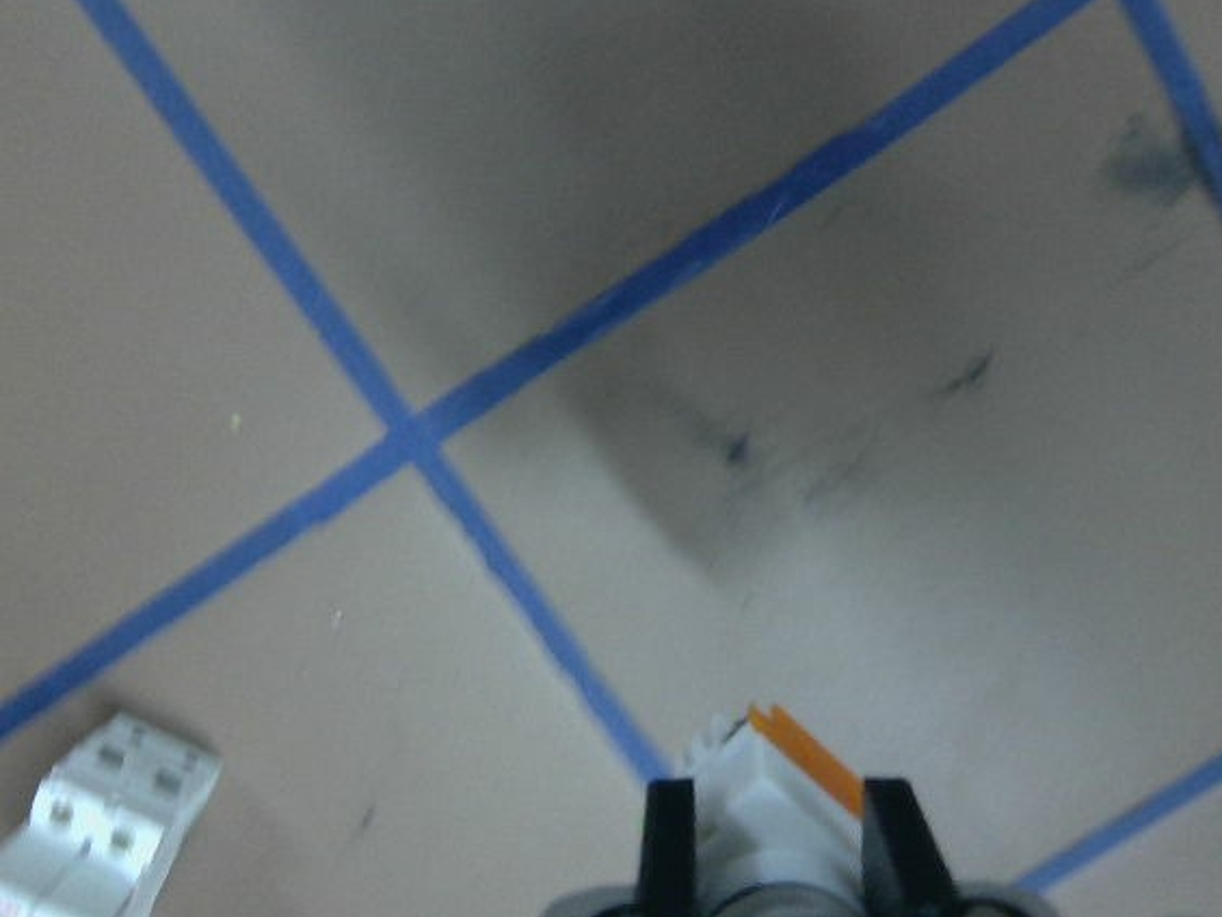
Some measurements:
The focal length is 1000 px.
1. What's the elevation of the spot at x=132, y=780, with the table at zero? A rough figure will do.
approx. 3 centimeters
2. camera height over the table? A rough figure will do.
approx. 30 centimeters
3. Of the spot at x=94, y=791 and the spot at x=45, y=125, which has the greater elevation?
the spot at x=94, y=791
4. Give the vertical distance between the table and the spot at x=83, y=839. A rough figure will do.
approx. 4 centimeters
